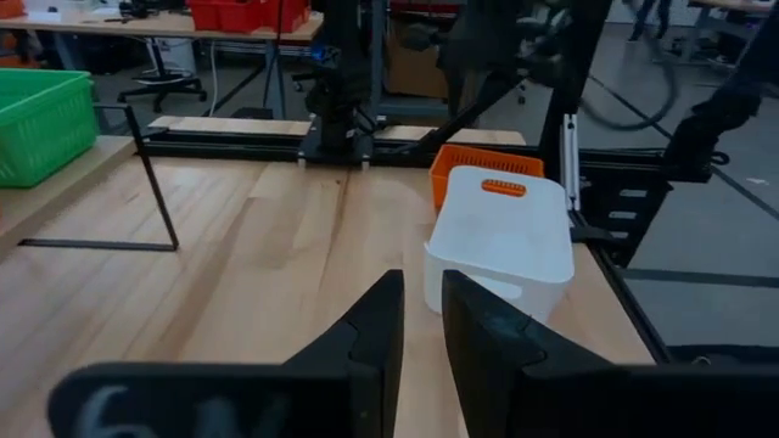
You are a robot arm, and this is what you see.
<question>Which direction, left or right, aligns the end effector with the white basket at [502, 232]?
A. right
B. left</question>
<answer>A</answer>
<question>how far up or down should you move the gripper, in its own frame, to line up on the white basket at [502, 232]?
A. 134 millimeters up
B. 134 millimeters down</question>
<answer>B</answer>
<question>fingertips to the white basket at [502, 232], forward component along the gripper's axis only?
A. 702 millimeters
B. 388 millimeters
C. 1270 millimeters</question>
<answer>B</answer>
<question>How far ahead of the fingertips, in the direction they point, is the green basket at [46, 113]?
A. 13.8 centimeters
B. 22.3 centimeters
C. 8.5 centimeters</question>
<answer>B</answer>
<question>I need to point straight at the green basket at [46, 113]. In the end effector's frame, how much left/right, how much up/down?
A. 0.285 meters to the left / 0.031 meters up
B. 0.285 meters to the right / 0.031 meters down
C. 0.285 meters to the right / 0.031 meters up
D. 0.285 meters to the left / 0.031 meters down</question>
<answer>A</answer>
